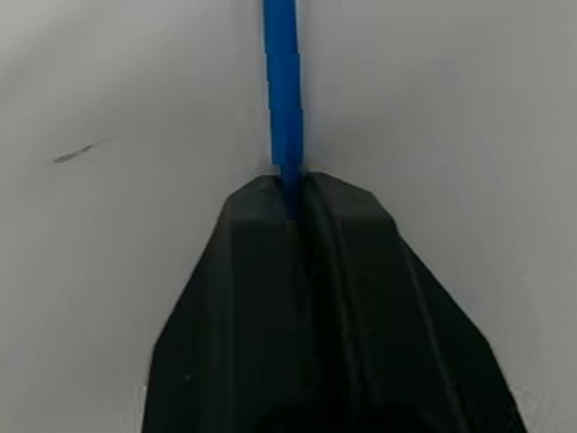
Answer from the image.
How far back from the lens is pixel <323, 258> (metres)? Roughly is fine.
Approximately 0.08 m
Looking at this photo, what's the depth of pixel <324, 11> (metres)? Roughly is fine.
Approximately 0.10 m
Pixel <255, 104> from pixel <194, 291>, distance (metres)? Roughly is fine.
Approximately 0.04 m
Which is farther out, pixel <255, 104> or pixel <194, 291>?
Pixel <255, 104>
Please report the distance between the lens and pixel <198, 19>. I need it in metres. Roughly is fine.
Approximately 0.10 m
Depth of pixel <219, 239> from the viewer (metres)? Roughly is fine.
Approximately 0.08 m
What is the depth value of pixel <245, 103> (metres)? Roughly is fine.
Approximately 0.10 m
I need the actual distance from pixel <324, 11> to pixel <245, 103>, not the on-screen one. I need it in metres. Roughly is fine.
Approximately 0.02 m
